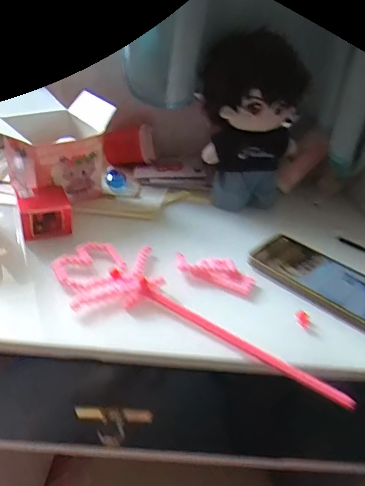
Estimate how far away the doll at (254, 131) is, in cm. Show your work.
Endpoints: (264, 28), (225, 210)
True span: about 24.0 cm
Apparent span = sqrt((264 - 225)^2 + (210 - 28)^2) = 186 px
Focal length: about 390 px
Depth = focal length * true span / apparent span = 390 * 24.0 / 186 = 50.3 cm
